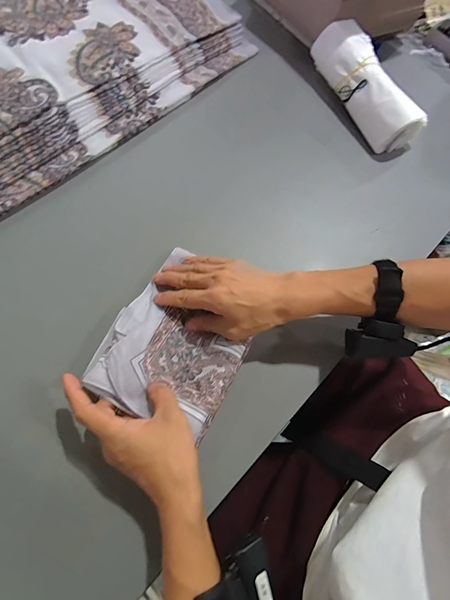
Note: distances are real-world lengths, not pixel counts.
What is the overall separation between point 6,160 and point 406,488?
2.228 ft

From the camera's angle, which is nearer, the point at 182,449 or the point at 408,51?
the point at 182,449

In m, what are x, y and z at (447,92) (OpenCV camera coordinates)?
(0.405, -0.377, 0.599)

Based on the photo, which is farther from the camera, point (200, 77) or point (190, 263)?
point (200, 77)

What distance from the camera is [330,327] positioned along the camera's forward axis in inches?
16.63

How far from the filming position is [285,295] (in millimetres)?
356

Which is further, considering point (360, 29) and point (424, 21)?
point (424, 21)

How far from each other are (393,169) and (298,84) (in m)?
0.231

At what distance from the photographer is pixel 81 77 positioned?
1.768 feet

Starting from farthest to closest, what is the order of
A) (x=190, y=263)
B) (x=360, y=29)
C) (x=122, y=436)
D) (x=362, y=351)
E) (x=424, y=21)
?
(x=424, y=21), (x=360, y=29), (x=190, y=263), (x=362, y=351), (x=122, y=436)

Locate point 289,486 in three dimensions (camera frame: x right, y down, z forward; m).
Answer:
(0.088, 0.256, 0.451)

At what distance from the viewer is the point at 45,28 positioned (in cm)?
57.5

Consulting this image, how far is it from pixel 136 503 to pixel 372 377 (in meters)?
0.334

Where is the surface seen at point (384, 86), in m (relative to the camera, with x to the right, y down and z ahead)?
(0.248, -0.332, 0.514)

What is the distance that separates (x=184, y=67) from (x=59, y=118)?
9.16 inches

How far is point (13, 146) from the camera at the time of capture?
1.633 feet

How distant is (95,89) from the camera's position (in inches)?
21.10

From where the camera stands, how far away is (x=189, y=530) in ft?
0.919

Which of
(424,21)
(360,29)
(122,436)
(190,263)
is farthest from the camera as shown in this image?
(424,21)

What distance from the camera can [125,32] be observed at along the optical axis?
0.577 metres

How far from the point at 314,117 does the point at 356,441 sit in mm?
523

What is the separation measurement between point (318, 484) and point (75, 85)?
70.5 centimetres

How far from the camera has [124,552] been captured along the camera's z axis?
13.78 inches
